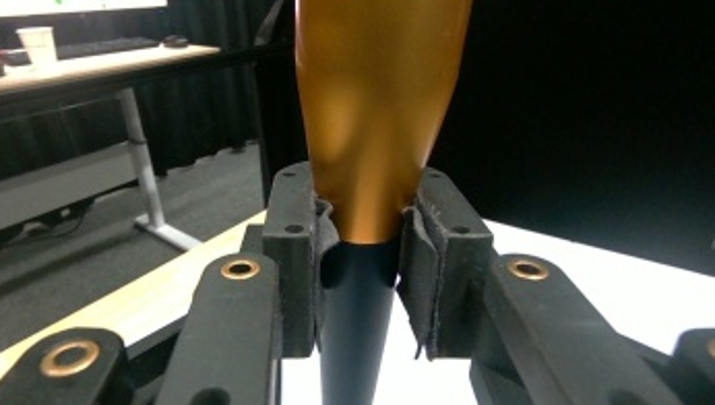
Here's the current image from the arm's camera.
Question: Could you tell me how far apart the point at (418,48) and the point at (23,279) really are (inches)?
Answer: The distance is about 73.1 in.

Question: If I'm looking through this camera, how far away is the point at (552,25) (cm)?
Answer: I'd estimate 64.5 cm.

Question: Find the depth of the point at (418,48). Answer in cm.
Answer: It's about 7.5 cm away.

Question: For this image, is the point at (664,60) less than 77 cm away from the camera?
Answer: yep

